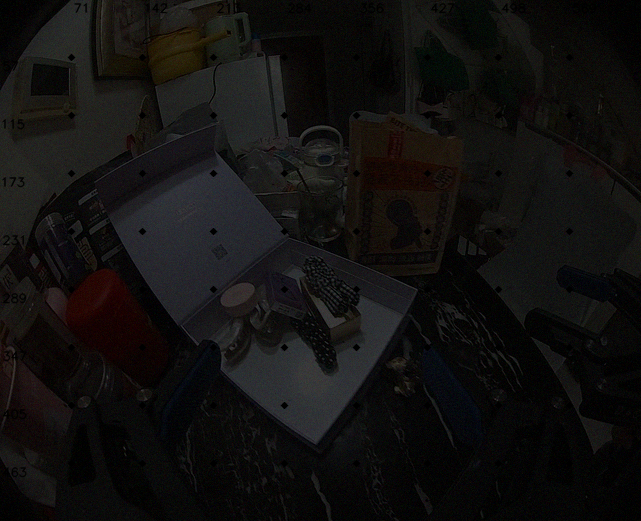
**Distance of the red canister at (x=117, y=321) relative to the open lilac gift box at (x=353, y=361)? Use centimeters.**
~29.2 centimetres

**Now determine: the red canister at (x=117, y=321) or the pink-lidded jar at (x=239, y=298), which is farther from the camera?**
The more distant is the pink-lidded jar.

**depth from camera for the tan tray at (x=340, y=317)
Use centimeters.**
That's 29.6 centimetres.

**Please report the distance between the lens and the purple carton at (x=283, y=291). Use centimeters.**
About 32.5 centimetres.

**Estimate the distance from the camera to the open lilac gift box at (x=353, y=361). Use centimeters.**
Roughly 29.1 centimetres from the viewpoint.

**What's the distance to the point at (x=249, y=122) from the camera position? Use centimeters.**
Somewhere near 82.5 centimetres.

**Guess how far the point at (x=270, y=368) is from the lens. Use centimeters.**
Somewhere near 29.0 centimetres.

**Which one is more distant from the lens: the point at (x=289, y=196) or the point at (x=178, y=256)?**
The point at (x=289, y=196) sits farther back.

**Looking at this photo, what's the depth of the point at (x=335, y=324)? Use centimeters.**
It's about 28.9 centimetres away.

